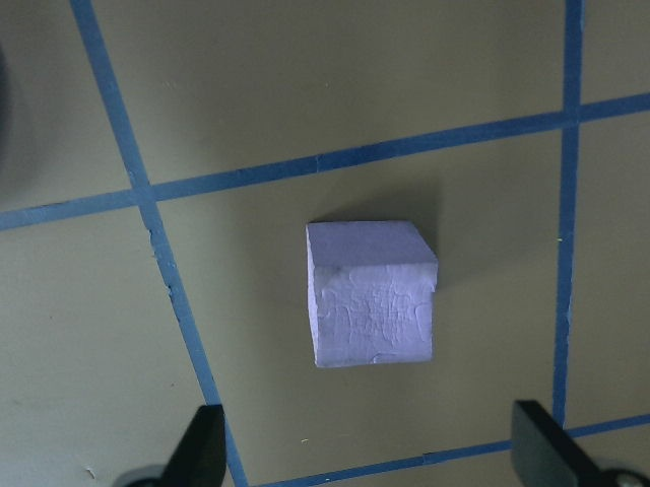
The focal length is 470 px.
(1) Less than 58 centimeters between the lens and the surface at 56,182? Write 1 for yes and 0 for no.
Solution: 1
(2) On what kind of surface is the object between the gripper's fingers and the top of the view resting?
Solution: The block is on a greyish-beige surface marked with blue lines.
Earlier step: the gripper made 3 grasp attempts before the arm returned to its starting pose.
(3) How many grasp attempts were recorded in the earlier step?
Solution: The earlier step recorded 3 grasp attempts.
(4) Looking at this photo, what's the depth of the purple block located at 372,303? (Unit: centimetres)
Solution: Looks like 22.6 centimeters.
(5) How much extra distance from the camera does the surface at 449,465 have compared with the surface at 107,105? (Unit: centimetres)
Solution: That's about 11.6 centimeters.
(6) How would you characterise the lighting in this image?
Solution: Rather dim, with soft shadows.
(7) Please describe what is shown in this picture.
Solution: A pale purple block rests on a greyish-beige surface marked with a grid of blue lines, with the dark tips of a gripper visible at the bottom edge.
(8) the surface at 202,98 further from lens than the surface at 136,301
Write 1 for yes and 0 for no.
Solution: 0
